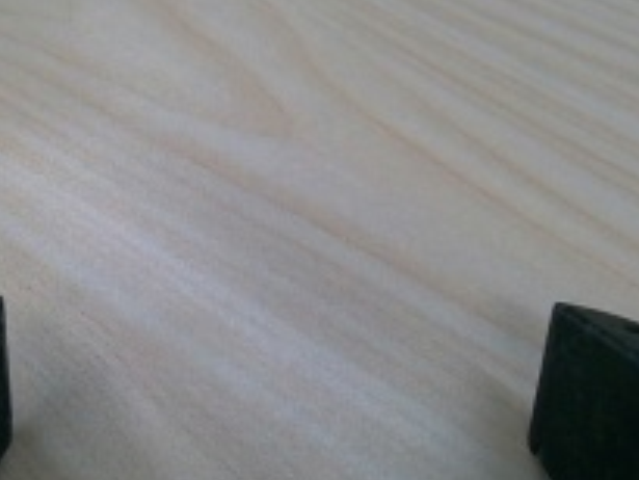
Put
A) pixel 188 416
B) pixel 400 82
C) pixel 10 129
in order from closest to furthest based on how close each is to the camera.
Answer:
pixel 188 416
pixel 10 129
pixel 400 82

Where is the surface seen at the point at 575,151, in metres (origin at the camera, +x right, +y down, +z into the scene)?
(0.049, -0.017, 0.144)

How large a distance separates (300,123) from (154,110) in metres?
0.029

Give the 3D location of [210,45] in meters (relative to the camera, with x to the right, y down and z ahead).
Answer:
(-0.024, -0.042, 0.146)

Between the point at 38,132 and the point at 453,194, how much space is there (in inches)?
3.18

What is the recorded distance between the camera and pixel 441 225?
0.130m

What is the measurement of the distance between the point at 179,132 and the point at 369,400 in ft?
0.207

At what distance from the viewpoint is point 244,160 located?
0.431 ft

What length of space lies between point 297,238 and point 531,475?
5.4 centimetres

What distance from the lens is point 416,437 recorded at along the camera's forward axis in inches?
4.26

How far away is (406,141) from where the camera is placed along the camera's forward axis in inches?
5.49

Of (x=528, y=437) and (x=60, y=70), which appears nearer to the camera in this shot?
(x=528, y=437)

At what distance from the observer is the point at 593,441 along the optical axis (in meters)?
0.083

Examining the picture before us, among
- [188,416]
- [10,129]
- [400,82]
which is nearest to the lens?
[188,416]

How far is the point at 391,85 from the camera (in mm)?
147

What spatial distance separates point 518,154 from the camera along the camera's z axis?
14.1 cm

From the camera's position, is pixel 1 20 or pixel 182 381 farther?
pixel 1 20

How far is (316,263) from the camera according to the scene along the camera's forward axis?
0.122 metres

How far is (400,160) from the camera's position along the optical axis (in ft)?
0.448

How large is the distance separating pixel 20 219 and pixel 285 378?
56 millimetres

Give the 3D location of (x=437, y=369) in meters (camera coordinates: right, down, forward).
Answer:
(0.019, 0.021, 0.115)

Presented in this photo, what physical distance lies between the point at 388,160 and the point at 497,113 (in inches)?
1.04

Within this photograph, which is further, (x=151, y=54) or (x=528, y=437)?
(x=151, y=54)
